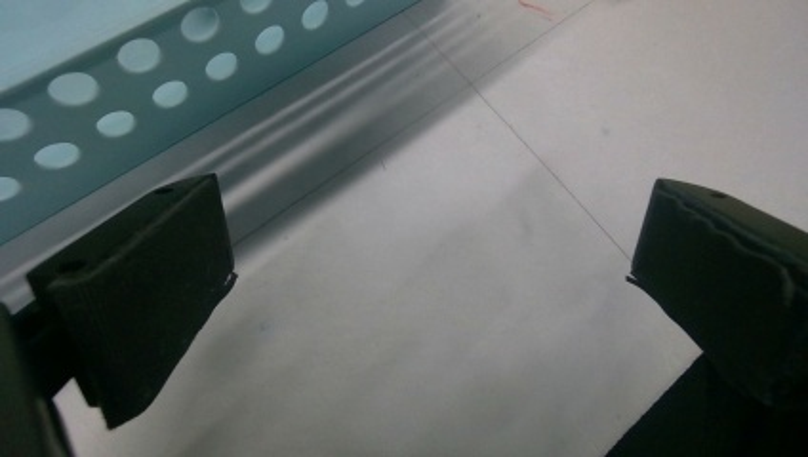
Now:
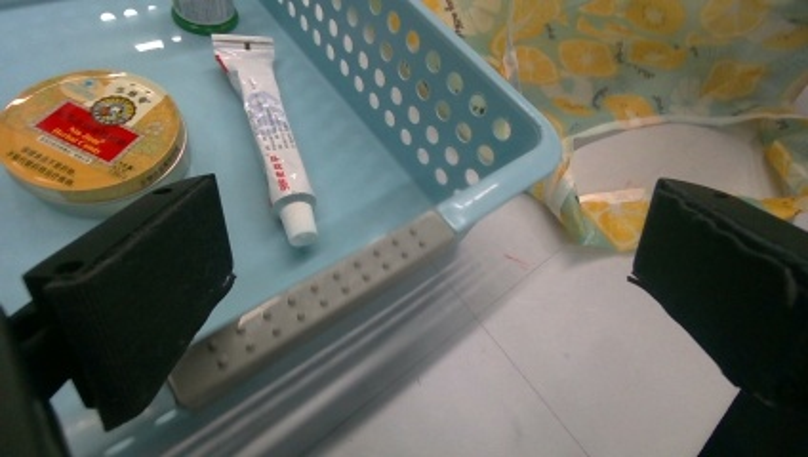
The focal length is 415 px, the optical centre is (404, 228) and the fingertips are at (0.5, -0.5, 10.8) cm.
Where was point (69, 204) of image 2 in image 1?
out of view
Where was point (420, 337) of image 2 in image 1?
[387, 112]
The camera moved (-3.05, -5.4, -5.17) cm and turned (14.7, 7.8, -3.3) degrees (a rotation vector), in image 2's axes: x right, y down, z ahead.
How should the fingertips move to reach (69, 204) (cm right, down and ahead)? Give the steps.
In image 1: out of view, so can't triangulate
Depth by eye ≈ 17.1 cm
Right of the camera ≈ -14.0 cm
Down from the camera ≈ -1.0 cm
From the fingertips = (right, down, depth) − fingertips = (-14.0, -1.0, 17.1) − (0.5, -0.5, 10.8) = (-14.5, -0.5, 6.3) cm
If I closed now, would that point be between the fingertips? no
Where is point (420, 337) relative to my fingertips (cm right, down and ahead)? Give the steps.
In image 1: (387, 112)
Lens distortion: small
With the camera's turn undone = (387, 112) rotated by (-14.7, -7.8, 3.3) degrees = (335, 218)
Disparity in y = 218 − 337 = -119 px
Pixels from centre = 218 − 228 = -10 px
Depth = (focal length × move down − pixels from centre × move ahead) ÷ disparity = (415 × (-5.4) − (-10) × (-5.17)) ÷ (-119) = (-2241 − 51.7) ÷ (-119) = -2292.7 ÷ (-119) = 19.3 cm
Right of the camera = (x − centre x) × depth ÷ focal length = (420 − 404) × 19.3 ÷ 415 = 0.7 cm
Down from the camera = (y − centre y) × depth ÷ focal length = (337 − 228) × 19.3 ÷ 415 = 5.1 cm
From the fingertips = (right, down, depth) − fingertips = (0.7, 5.1, 19.3) − (0.5, -0.5, 10.8) = (0.2, 5.6, 8.5) cm
If I closed now, would that point be between the fingertips? no
